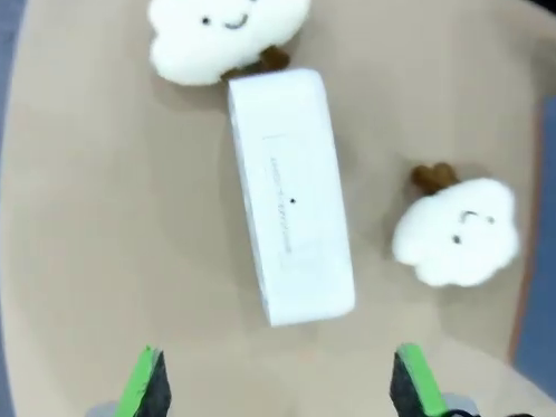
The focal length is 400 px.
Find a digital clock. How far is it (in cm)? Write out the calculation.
Position in the image: (290, 210)
Endpoints: (272, 74), (314, 320)
Size in pixels = sqrt((314 - 272)**2 + (320 - 74)**2) = 250 px
Actual size ~ 12.9 cm
Distance from the camera = focal length * actual size / size in pixels = 400 * 12.9 / 250 = 20.6 cm
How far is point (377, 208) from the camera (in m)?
0.277
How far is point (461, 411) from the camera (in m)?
0.091
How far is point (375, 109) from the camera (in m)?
0.269
